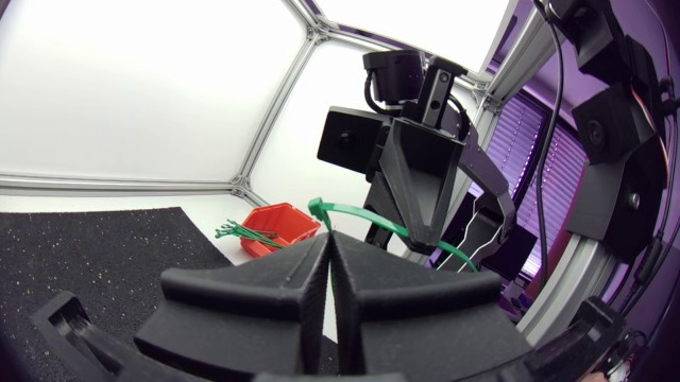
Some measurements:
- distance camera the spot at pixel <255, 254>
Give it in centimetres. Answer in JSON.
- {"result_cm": 57.5}
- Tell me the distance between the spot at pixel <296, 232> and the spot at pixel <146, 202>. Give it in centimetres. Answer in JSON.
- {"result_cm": 48.3}
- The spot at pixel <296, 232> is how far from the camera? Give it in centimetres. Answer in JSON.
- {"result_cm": 75.8}
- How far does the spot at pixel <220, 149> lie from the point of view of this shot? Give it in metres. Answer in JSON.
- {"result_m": 0.818}
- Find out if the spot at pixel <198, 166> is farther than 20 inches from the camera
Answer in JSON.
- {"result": true}
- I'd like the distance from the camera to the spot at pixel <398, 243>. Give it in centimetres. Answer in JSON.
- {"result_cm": 76.7}
